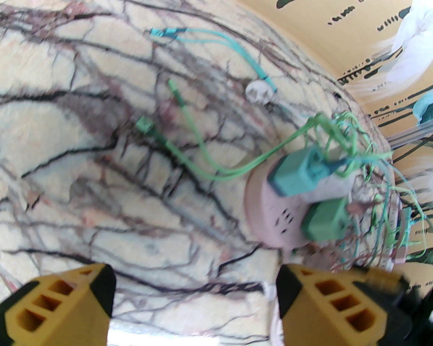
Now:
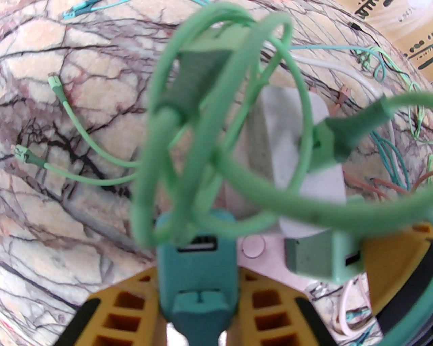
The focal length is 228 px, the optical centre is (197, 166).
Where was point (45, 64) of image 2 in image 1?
[137, 72]
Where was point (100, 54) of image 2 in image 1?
[189, 85]
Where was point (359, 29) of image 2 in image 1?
[340, 97]
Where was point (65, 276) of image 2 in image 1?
[157, 261]
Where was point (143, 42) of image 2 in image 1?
[219, 86]
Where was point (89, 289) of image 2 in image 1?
[178, 270]
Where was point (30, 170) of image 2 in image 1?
[129, 167]
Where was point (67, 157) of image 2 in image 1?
[168, 163]
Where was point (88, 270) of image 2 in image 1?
[179, 254]
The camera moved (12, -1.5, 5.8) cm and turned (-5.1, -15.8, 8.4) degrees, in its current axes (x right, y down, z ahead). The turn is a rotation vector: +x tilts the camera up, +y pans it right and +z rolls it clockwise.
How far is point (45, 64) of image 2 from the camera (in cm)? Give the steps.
In image 1: (137, 72)
Lens distortion: too large to triangulate
Depth ~ 14.9 cm
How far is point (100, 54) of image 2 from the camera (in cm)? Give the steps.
In image 1: (189, 85)
Lens distortion: too large to triangulate
Depth ~ 15.8 cm
